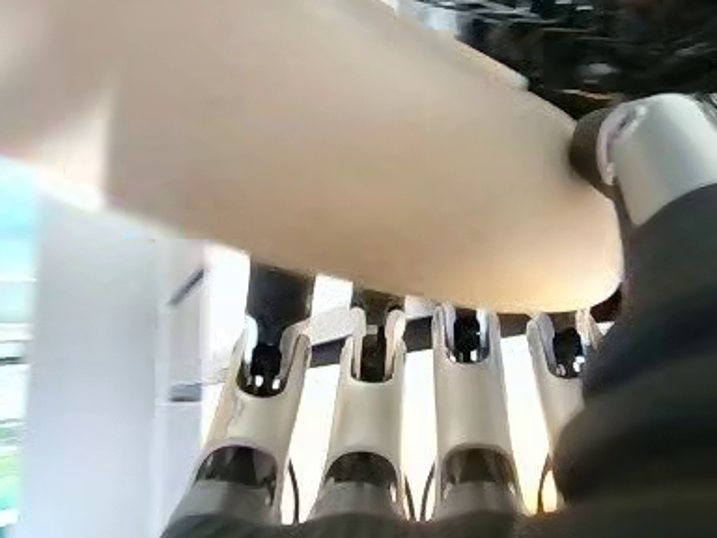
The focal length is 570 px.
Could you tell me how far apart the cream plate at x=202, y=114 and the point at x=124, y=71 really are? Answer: It's about 0.4 inches.
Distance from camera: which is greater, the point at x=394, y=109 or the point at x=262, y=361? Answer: The point at x=262, y=361 is the farther one.
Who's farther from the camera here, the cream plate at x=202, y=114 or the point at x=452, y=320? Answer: The more distant is the point at x=452, y=320.
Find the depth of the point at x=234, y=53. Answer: Maybe 3.1 inches.
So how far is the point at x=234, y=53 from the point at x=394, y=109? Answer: My estimate is 1.0 inches.
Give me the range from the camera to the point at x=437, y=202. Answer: Close to 3.7 inches.
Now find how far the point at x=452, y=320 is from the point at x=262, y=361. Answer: They're about 1.5 inches apart.
